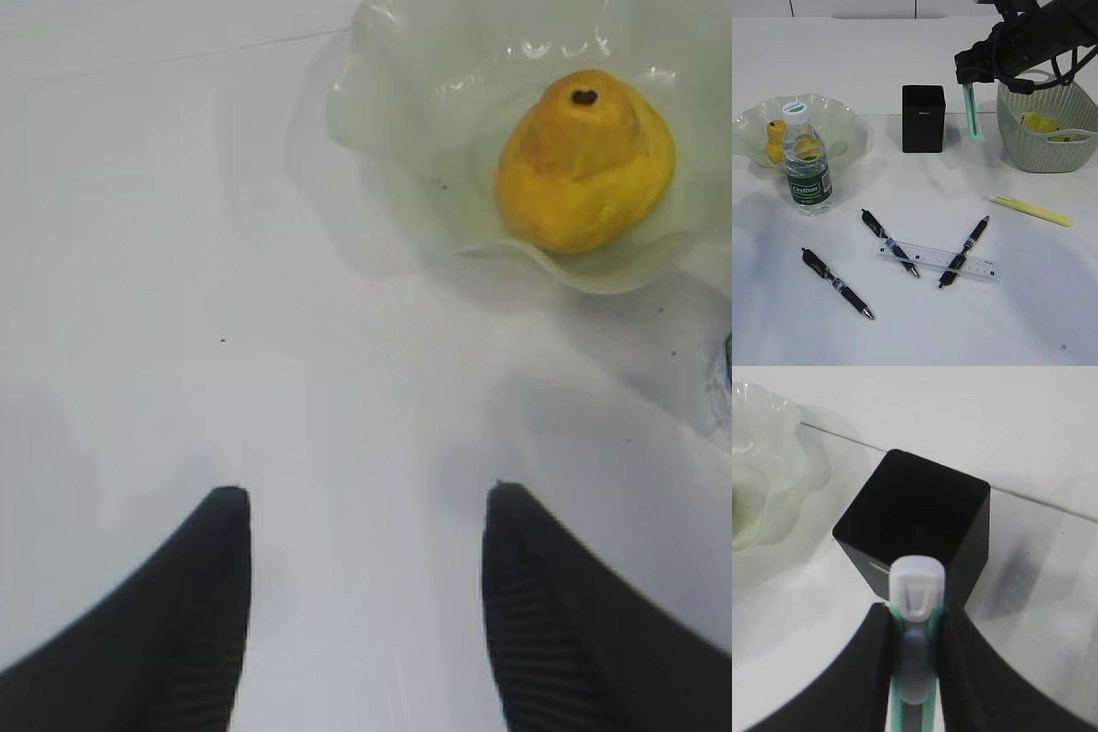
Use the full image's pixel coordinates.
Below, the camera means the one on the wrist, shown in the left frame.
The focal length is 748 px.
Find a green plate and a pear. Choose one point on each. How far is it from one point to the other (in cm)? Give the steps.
Green plate: at (395, 106), depth ≈ 36.4 cm
Pear: at (586, 161), depth ≈ 29.1 cm
Gap in the image plane ≈ 8.2 cm
Depth gap = 36.4 − 29.1 = 7.3 cm
Total distance = √(gap in the image plane² + depth gap²) = √(8.2² + 7.3²) = 11.0 cm
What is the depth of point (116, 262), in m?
0.373
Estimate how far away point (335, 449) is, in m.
0.314
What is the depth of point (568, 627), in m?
0.079
